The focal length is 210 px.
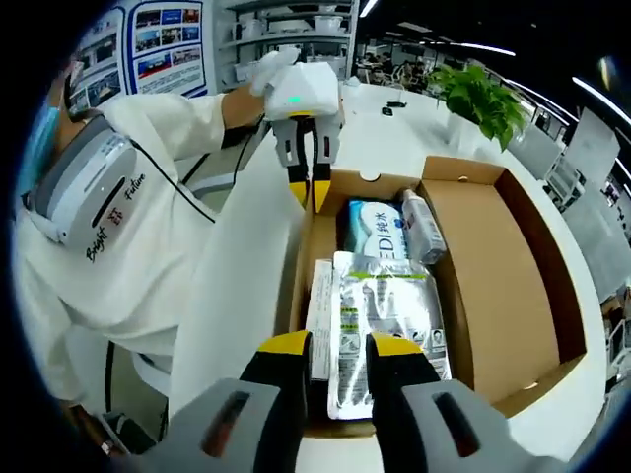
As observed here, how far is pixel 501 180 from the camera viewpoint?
9.64 inches

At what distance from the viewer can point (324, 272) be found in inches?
7.85

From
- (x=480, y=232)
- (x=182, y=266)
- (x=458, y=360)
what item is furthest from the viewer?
(x=182, y=266)

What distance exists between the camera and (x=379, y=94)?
1.050 meters

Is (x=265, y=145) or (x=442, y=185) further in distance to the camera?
(x=265, y=145)

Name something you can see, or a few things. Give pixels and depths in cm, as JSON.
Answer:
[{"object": "green potted plant", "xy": [480, 99], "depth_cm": 39.3}, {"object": "white table", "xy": [404, 148], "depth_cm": 53.3}]

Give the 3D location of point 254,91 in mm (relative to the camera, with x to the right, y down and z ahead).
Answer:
(-75, -144, 152)

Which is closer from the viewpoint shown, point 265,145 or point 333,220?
point 333,220

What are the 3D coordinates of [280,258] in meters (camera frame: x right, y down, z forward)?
(-0.074, 0.027, 0.288)

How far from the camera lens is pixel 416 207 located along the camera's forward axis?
23.5 centimetres

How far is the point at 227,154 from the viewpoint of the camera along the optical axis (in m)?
1.945

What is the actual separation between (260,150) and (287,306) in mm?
411

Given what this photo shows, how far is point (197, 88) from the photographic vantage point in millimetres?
1302

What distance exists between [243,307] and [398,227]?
224 millimetres

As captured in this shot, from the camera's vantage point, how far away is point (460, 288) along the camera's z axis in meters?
0.166

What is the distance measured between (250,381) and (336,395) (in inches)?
4.03

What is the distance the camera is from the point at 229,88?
5.370ft
